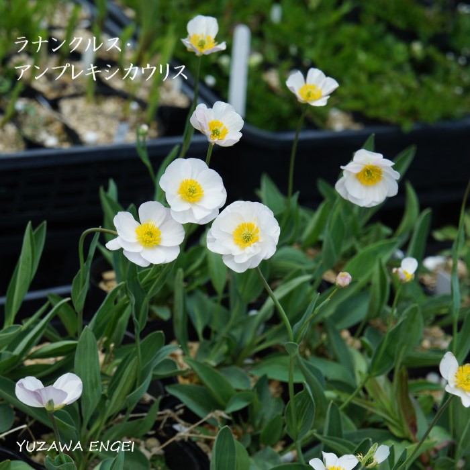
Does the width of the white flower at (x=148, y=235) exceed 1.3 centimetres? (yes/no)
Yes
Does the width of the green leaf at (x=23, y=270) exceed 2.3 centimetres? (yes/no)
No
The narrow green leaf at (x=88, y=373) — how wide is it in reality? No need to be exact.
My estimate is 1 centimetre.
Work out how far the white pipe stake at (x=239, y=68) is from the camera's viewpoint. No need to be exact.
Roughly 77 centimetres.
Depth estimate for the flower stem at (x=291, y=359), please. No need to be exact.
The camera is 52 centimetres from the flower stem at (x=291, y=359).
